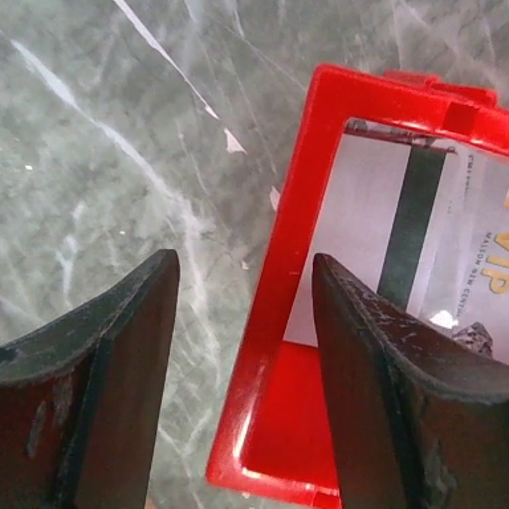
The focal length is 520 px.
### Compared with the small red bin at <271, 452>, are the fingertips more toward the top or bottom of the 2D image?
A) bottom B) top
B

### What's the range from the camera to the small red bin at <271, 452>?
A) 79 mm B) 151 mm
B

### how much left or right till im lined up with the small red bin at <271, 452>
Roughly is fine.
6 mm right

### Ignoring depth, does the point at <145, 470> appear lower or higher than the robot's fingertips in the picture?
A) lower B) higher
A

